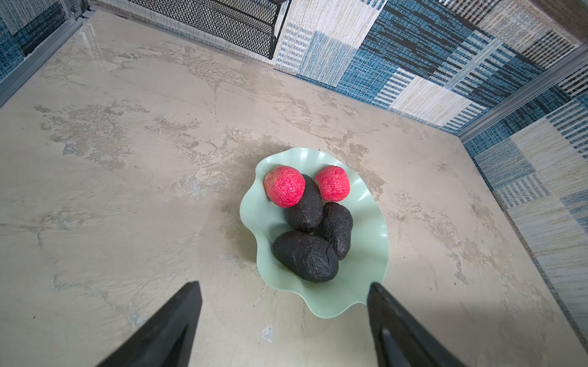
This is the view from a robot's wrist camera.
Which way, up or down in the wrist camera picture, should the jaws move so they point straight at the mint-green fruit bowl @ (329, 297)?
Answer: down
Distance the end effector must still advance to draw level with the red fruit @ (284, 182) (m)?
Answer: 0.193
How far ahead of the fingertips is the mint-green fruit bowl, measured along the gripper's pointing direction (m)?
Answer: 0.103
what's the forward distance to the table avocado @ (303, 214) from the fingertips along the gripper's pointing direction
I need it in m.
Answer: 0.182
Going 0.3 meters along the direction the fingers point: short of the dark bumpy avocado @ (301, 250) still? (yes/no)
Answer: no
how much do we shift the wrist sideways to center the fingers on the red fruit @ (284, 182)
I need it in m. Positive means right.
Answer: 0.005
so is the mint-green fruit bowl left of the tool tip or what
(yes/no)
Answer: no
how much left or right till im lined up with the table avocado @ (303, 214)
I need it in m. Use signs: + is right.
Answer: 0.032
